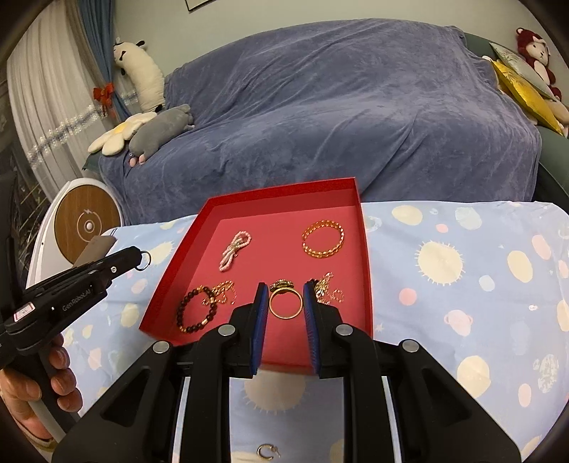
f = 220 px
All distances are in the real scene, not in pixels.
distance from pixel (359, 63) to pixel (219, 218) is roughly 99.2 cm
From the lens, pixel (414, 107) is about 61.2 cm away.
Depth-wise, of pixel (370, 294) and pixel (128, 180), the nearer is pixel (370, 294).
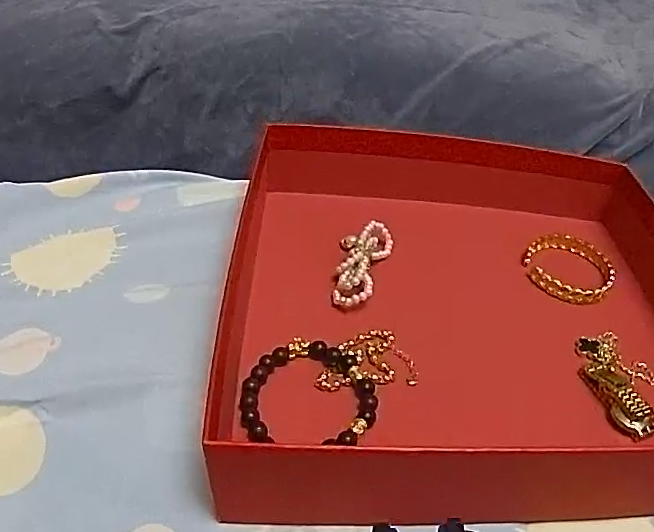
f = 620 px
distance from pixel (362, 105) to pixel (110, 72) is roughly 34.0 cm
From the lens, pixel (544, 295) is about 33.5 cm away.
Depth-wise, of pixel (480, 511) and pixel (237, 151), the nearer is pixel (480, 511).
